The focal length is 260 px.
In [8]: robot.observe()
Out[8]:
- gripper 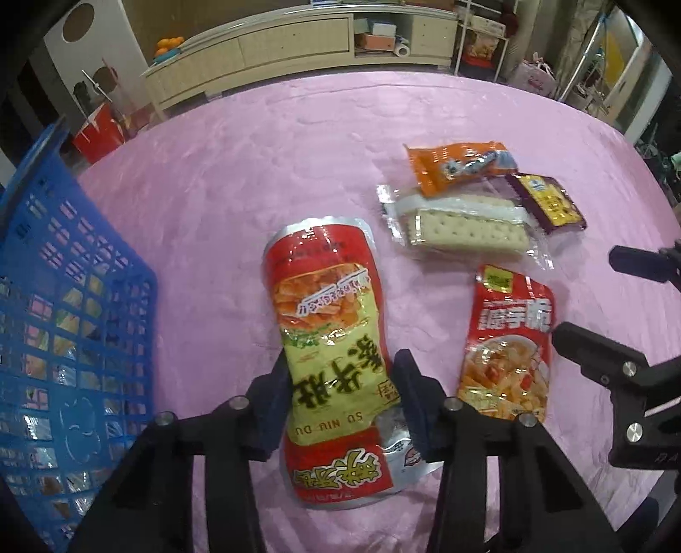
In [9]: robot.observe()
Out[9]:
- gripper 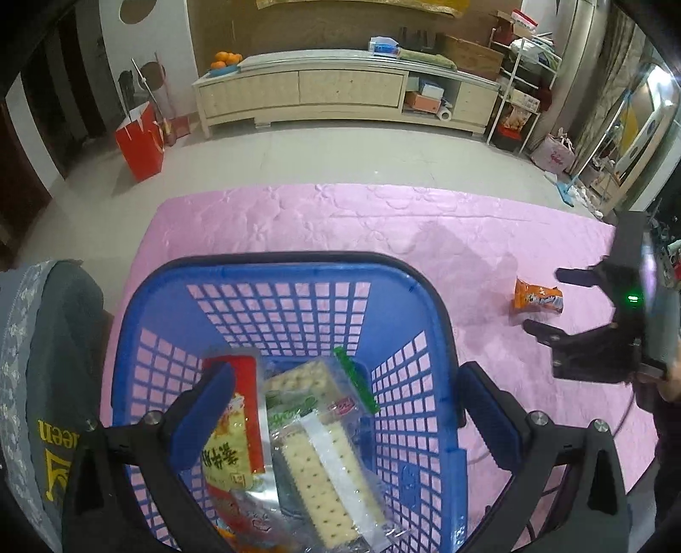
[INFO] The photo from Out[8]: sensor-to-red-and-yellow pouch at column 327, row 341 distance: 10.7 centimeters
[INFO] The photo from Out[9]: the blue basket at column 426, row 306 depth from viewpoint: 12.9 centimeters
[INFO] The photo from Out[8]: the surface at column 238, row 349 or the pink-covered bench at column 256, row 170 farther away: The pink-covered bench at column 256, row 170
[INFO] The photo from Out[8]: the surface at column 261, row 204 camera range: 17.0 centimeters
